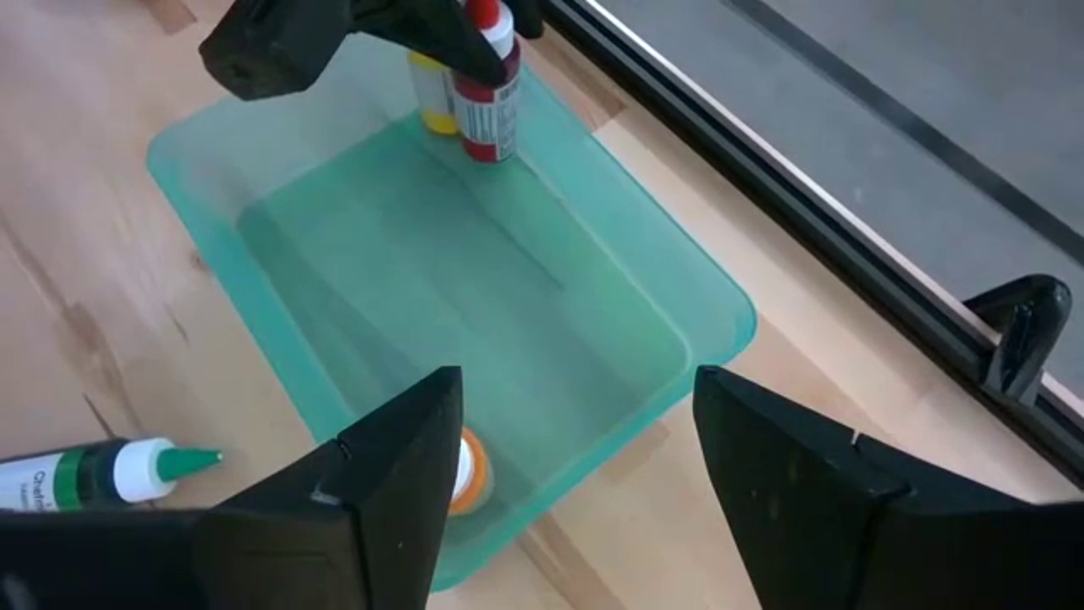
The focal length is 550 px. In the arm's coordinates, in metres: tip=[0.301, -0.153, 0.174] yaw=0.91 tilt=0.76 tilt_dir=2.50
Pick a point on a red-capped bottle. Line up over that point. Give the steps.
Red-capped bottle: at (488, 85)
Going straight down, the gripper lands at: (569, 483)
Offset right in the picture ≈ -0.037 m
Offset up in the picture ≈ 0.167 m
Picture right, in the arm's axes = (cos(yaw), sin(yaw)) = (cos(0.91), sin(0.91)) = (0.614, 0.790)
Picture up, in the arm's axes = (-sin(yaw), cos(yaw)) = (-0.790, 0.614)
Move = offset right × picture right + offset up × picture up = -0.037 × (0.614, 0.790) + 0.167 × (-0.790, 0.614) = (-0.155, 0.073) m
Goal = tip + move = (0.301, -0.153) + (-0.155, 0.073) = (0.146, -0.080) m
Length of the move = √((-0.155)² + 0.073²) = 0.171 m
Lined up before moving (within 0.02 m)? 0.171 ≥ 0.02, so no
